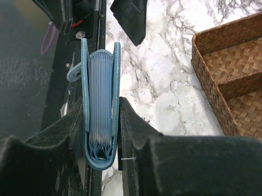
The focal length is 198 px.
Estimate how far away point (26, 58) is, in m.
0.59
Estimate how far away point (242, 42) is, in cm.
40.5
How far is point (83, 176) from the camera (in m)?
0.10
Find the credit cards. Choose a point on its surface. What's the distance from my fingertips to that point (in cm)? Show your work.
Where the fingertips would meet: at (106, 102), depth: about 14.9 cm
Credit cards: at (102, 100), depth: about 11.5 cm
Forward = object depth - fingertip depth = 11.5 - 14.9 = -3.4 cm
Right of the fingertips: about 0.0 cm
Down from the fingertips: about -0.6 cm
Total distance = sqrt(forward^2 + right^2 + down^2) = sqrt((-3.4)^2 + 0.0^2 + (-0.6)^2) = 3.5 cm
